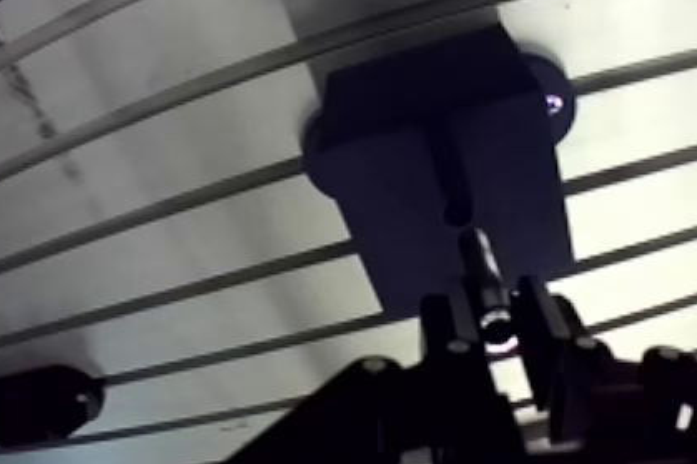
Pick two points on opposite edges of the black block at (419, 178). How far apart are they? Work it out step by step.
Real span ≈ 7.5 cm
Edges: (334, 201), (556, 143)
Span in the image = √((556 - 334)² + (201 - 143)²) = 229 px
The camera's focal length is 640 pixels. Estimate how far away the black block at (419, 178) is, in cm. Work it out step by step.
Distance = focal length · real span / span in the image = 640 · 7.5 / 229 = 21.0 cm
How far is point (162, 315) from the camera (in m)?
0.334
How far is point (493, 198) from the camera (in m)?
0.212
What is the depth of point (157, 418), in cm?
38.6
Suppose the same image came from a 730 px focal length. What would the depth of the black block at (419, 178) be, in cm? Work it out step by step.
Distance = focal length · real span / span in the image = 730 · 7.5 / 229 = 23.9 cm
